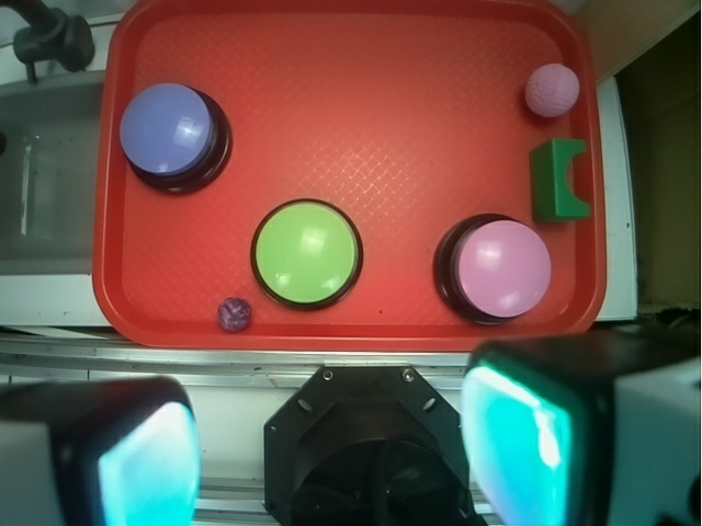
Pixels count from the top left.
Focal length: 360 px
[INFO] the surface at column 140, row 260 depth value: 0.29 m
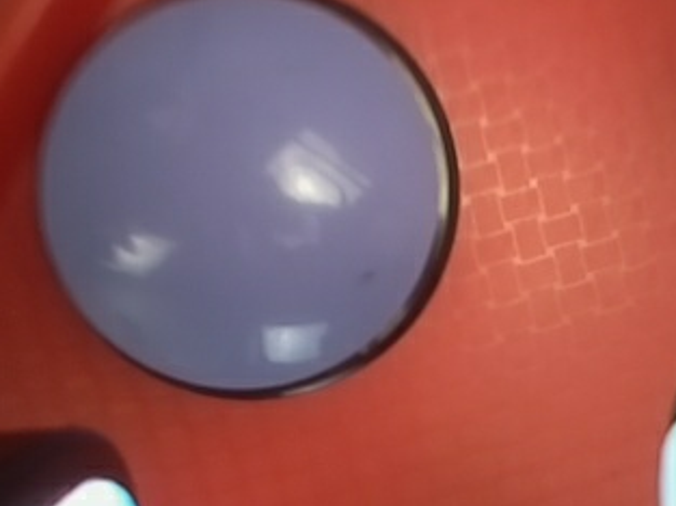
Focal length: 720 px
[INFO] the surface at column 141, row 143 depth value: 0.13 m
